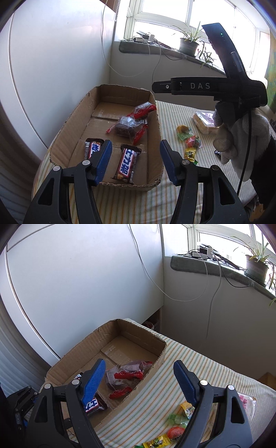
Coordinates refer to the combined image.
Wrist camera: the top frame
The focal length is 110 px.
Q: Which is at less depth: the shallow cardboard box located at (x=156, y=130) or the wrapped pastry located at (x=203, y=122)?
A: Between the shallow cardboard box located at (x=156, y=130) and the wrapped pastry located at (x=203, y=122), the one that comes first in depth is the shallow cardboard box.
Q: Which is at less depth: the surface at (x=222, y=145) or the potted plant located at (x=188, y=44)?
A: Between the surface at (x=222, y=145) and the potted plant located at (x=188, y=44), the one that comes first in depth is the surface at (x=222, y=145).
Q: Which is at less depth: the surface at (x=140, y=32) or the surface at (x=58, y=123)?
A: Between the surface at (x=140, y=32) and the surface at (x=58, y=123), the one that comes first in depth is the surface at (x=58, y=123).
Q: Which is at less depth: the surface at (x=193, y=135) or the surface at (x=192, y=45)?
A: Between the surface at (x=193, y=135) and the surface at (x=192, y=45), the one that comes first in depth is the surface at (x=193, y=135).
